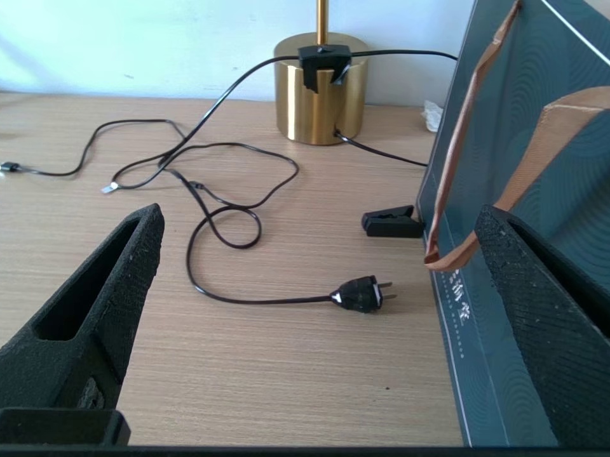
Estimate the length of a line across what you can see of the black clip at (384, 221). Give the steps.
Actual size ≈ 6.1 cm
Endpoints: (361, 221), (419, 221)
Apparent size = 419 − 361 = 58 px
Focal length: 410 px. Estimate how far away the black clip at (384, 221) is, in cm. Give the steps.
Distance from the camera = focal length × actual size ÷ apparent size = 410 × 6.1 ÷ 58 = 43.1 cm
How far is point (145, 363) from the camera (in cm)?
33.7
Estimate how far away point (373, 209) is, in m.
0.467
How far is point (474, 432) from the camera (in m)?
0.280
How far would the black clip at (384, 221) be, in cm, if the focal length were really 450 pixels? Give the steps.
Distance from the camera = focal length × actual size ÷ apparent size = 450 × 6.1 ÷ 58 = 47.3 cm
